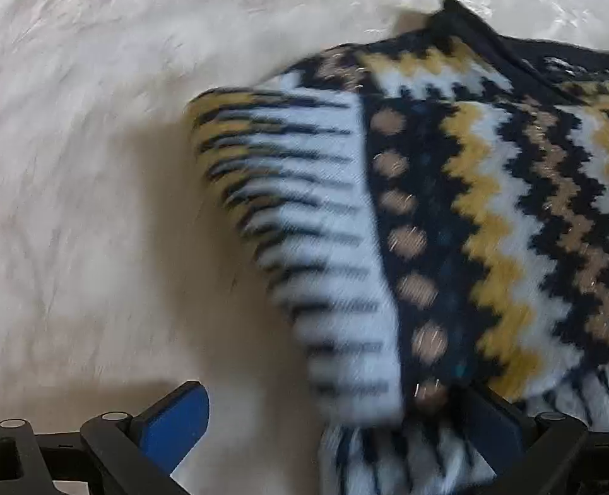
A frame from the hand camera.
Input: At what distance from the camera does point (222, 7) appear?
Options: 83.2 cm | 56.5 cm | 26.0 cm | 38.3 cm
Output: 26.0 cm
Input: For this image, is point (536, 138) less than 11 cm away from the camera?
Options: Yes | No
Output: No
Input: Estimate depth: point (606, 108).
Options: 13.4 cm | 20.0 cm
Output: 20.0 cm
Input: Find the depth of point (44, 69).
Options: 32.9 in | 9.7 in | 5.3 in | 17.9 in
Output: 9.7 in
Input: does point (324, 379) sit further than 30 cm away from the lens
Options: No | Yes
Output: No
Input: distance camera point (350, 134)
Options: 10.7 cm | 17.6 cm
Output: 17.6 cm
